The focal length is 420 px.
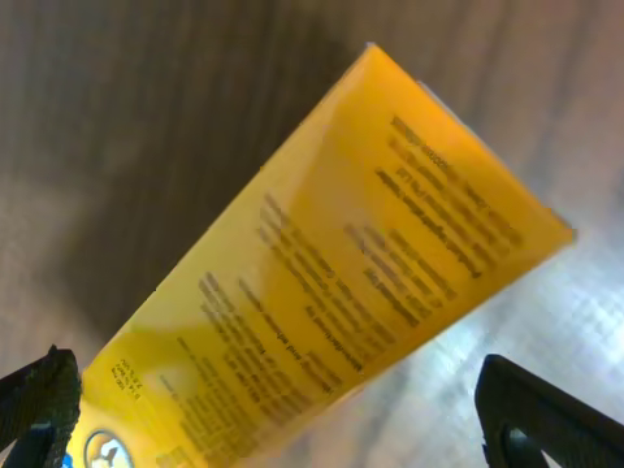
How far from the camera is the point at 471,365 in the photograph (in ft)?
0.458

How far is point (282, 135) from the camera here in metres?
0.124

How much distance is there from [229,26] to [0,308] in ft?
0.457

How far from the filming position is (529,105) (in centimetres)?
11.4

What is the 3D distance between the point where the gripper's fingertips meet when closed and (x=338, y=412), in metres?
0.066

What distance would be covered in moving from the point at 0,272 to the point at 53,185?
4.6 cm

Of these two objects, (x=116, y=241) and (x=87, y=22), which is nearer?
(x=87, y=22)

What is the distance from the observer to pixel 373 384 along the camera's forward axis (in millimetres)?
146

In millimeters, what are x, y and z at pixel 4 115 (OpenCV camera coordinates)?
(-103, -40, 132)

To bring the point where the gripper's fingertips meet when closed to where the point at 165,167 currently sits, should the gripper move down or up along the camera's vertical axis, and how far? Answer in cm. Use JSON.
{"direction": "up", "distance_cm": 5.6}

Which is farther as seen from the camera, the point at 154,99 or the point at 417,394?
the point at 417,394

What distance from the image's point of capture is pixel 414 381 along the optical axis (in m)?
0.144

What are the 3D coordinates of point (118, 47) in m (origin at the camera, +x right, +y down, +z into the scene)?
(-0.058, -0.056, 0.122)

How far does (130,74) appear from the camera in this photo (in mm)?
124

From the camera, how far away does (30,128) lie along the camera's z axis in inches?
5.22

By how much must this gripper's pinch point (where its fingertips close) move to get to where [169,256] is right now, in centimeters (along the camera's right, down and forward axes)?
(-4.1, -2.7, 4.6)

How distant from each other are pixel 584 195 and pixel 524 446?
2.74 inches

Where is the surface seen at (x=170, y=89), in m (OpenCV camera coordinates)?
(-0.043, -0.044, 0.124)

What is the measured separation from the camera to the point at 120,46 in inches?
4.78

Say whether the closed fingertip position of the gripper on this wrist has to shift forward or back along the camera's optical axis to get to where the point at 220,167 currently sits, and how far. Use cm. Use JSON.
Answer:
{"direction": "forward", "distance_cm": 3.5}

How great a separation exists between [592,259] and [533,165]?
32 mm

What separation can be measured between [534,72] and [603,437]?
8.7 cm

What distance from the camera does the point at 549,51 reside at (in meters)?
0.110

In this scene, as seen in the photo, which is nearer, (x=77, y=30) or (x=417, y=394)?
(x=77, y=30)
